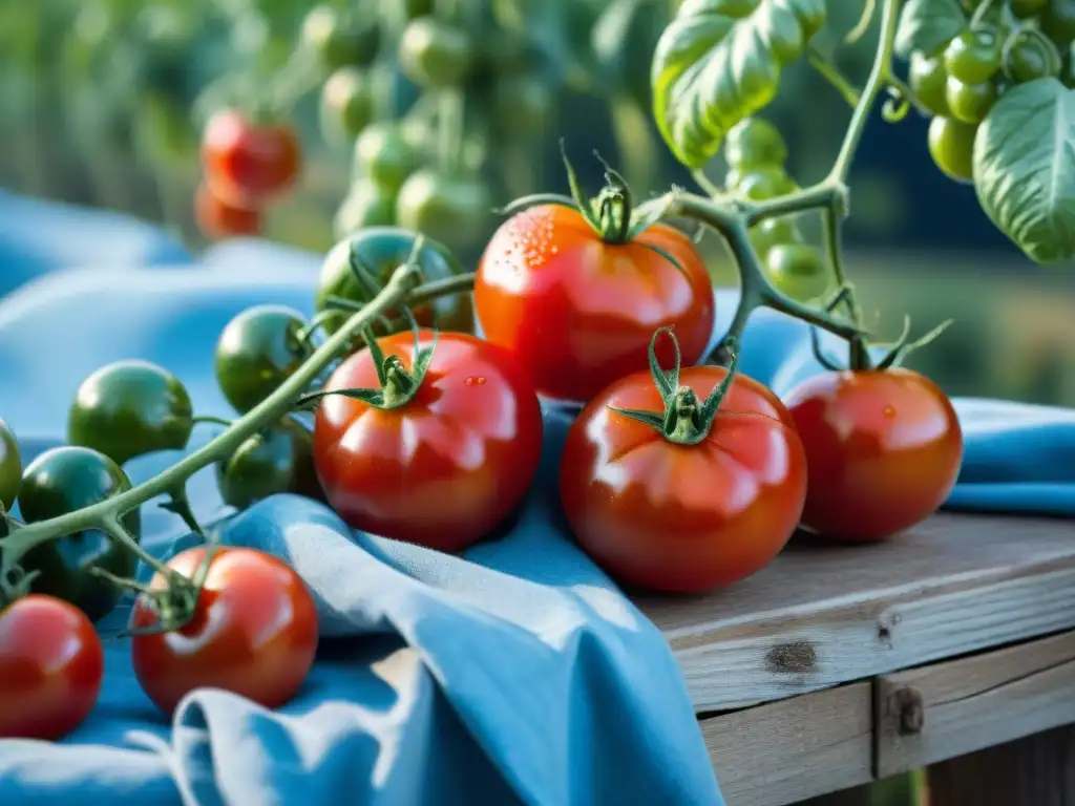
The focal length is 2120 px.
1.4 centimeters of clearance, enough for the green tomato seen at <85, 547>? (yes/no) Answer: No.
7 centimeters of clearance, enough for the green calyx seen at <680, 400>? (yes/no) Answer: Yes.
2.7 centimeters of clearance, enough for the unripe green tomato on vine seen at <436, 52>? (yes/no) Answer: No.
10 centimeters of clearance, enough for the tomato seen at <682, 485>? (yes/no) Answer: Yes.
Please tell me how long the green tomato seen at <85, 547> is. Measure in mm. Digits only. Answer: 53
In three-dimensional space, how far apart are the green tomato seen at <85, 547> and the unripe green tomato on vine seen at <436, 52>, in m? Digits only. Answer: 0.508
